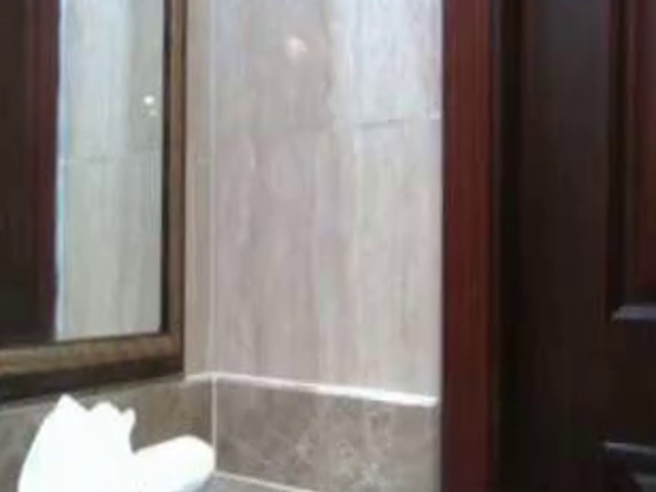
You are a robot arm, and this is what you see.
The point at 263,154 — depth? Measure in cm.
107.3

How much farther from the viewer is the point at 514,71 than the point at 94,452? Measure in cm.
29.9

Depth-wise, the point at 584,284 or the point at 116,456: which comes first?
point at 116,456

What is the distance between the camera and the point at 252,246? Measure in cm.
107.0

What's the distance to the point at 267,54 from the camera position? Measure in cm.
108.3

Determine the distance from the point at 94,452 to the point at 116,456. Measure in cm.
2.2

